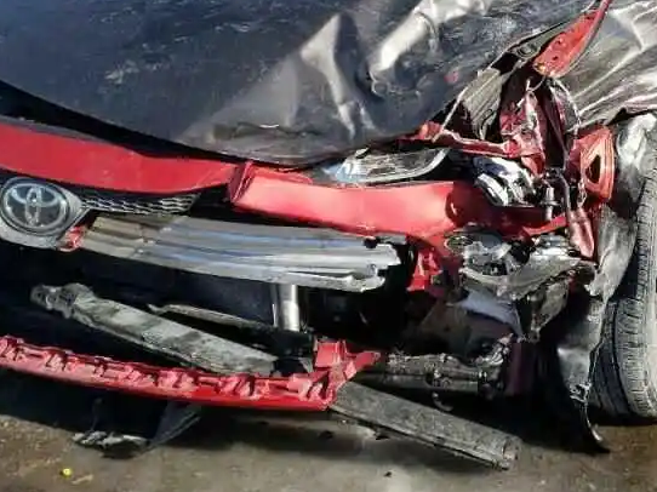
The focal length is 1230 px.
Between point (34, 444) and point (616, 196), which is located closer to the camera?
point (616, 196)

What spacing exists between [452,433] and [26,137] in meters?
1.15

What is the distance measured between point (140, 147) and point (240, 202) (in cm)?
29

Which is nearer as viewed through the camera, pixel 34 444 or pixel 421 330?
pixel 421 330

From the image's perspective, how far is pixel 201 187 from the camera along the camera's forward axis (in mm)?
2605

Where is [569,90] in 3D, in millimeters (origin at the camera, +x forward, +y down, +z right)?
(2598, -334, 518)

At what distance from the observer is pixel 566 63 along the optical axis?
8.64 ft

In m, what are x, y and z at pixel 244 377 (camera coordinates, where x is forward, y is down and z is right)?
(2.74, 0.28, -0.18)

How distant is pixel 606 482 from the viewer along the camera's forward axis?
2.90 m

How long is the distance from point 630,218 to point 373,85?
2.10 ft

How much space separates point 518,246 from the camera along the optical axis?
251 cm

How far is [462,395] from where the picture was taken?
2920 millimetres

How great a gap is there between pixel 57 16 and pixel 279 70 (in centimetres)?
67

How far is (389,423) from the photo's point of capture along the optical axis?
2.78 metres

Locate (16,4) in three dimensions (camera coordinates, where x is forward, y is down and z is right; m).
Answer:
(3.10, -0.60, -0.76)

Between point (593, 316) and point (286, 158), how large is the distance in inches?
29.5

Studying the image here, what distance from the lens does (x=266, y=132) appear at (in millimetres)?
2562

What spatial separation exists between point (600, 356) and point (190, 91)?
1.14 metres

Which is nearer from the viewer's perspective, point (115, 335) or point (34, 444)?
point (115, 335)

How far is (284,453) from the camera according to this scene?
3.14m

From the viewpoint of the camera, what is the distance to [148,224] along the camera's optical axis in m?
2.68
